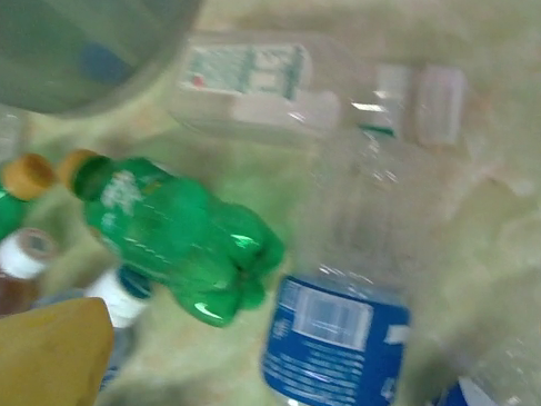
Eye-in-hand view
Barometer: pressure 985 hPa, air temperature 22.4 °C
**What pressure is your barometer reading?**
My barometer is reading 985 hPa.

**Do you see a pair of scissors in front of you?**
No, no scissors.

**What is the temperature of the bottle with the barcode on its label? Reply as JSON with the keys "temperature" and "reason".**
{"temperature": null, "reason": "I can't tell the temperature from a photo"}

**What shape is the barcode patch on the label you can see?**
Roughly rectangular.

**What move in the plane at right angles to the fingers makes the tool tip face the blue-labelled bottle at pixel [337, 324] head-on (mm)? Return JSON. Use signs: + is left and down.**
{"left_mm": -6, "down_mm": 69}

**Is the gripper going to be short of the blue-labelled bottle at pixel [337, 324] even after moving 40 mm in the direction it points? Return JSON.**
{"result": true}

